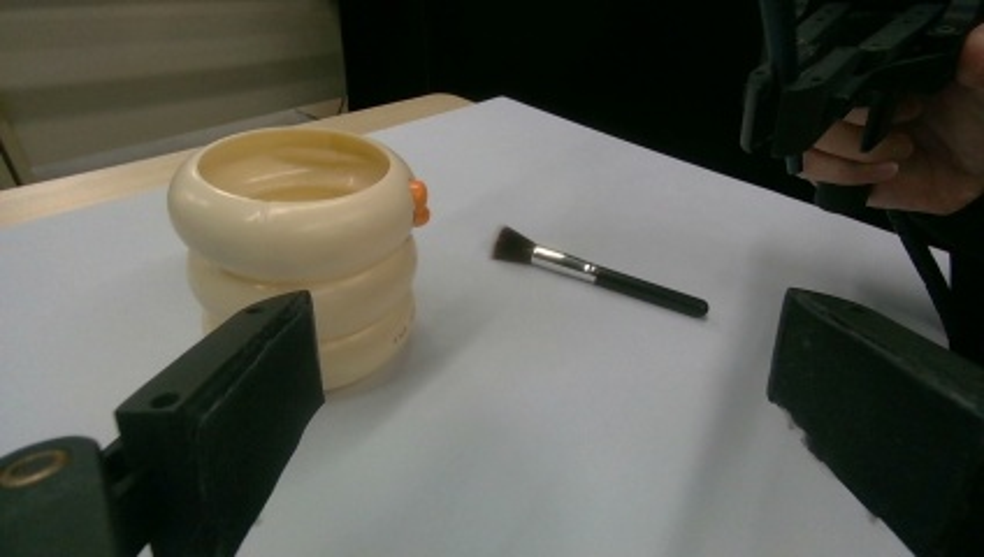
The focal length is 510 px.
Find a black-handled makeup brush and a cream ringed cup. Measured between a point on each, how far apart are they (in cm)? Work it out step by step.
Black-handled makeup brush: at (597, 272), depth ~ 33.5 cm
Cream ringed cup: at (295, 249), depth ~ 18.6 cm
Gap in the image plane ~ 14.3 cm
Depth gap = 33.5 - 18.6 = 14.9 cm
Distance = sqrt(gap in the image plane**2 + depth gap**2) = sqrt(14.3**2 + 14.9**2) = 20.7 cm
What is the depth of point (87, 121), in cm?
125.5
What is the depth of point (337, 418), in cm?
22.9
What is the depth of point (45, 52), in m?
1.139
